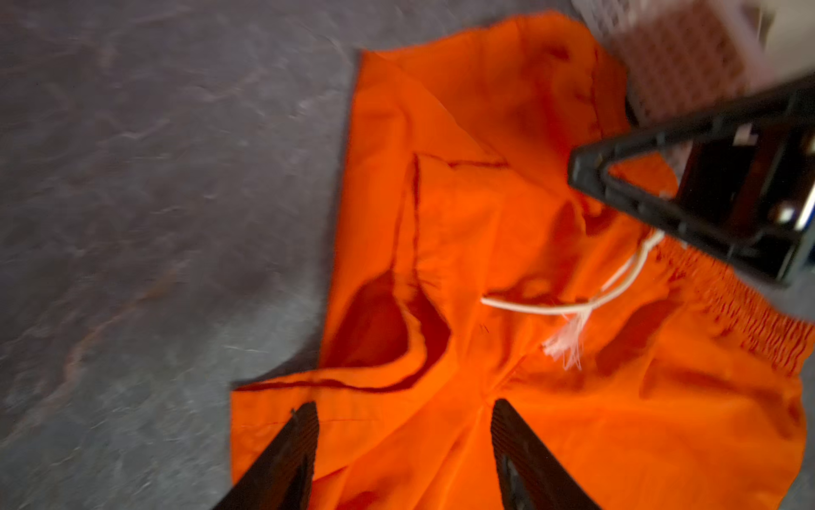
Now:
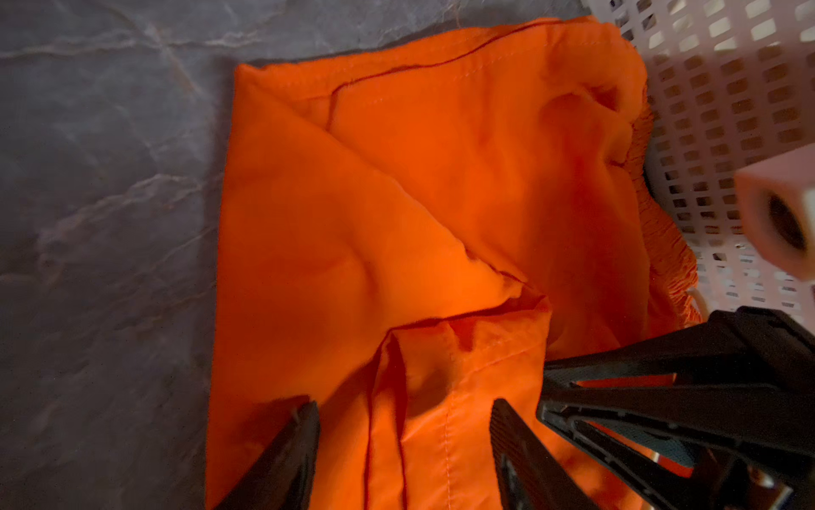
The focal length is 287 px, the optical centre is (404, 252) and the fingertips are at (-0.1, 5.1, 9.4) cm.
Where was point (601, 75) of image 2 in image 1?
[553, 43]
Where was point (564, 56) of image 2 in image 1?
[529, 35]
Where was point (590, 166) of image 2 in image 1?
[550, 94]
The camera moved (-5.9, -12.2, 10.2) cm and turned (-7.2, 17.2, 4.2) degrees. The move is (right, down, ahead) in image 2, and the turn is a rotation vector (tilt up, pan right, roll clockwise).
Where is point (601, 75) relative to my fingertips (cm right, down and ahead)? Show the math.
Same point in image 1: (553, 43)
Lens distortion: small
With the camera's turn undone = (553, 43) rotated by (7.2, -17.2, -4.2) degrees = (449, 0)
Parallax in x = 449 - 601 = -152 px
Pixels from centre = 449 - 404 = 45 px
Depth = (focal length * move right - pixels from centre * move ahead) / parallax = (287 * (-5.9) - 45 * 10.2) / (-152) = (-1693.3 - 459) / (-152) = -2152.3 / (-152) = 14.2 cm
Right of the camera ≈ 9.8 cm
Down from the camera ≈ -8.3 cm
From the fingertips = (right, down, depth) - fingertips = (9.8, -8.3, 14.2) - (-0.1, 5.1, 9.4) = (9.9, -13.4, 4.8) cm
Would the fingertips close on that exact spot? no
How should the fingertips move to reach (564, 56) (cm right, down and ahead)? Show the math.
Same point in image 1: (529, 35)
Lens distortion: small
With the camera's turn undone = (529, 35) rotated by (7.2, -17.2, -4.2) degrees = (426, -14)
Parallax in x = 426 - 564 = -138 px
Pixels from centre = 426 - 404 = 22 px
Depth = (focal length * move right - pixels from centre * move ahead) / parallax = (287 * (-5.9) - 22 * 10.2) / (-138) = (-1693.3 - 224.4) / (-138) = -1917.7 / (-138) = 13.9 cm
Right of the camera ≈ 7.8 cm
Down from the camera ≈ -8.9 cm
From the fingertips = (right, down, depth) - fingertips = (7.8, -8.9, 13.9) - (-0.1, 5.1, 9.4) = (7.9, -14.0, 4.5) cm
Would the fingertips close on that exact spot? no
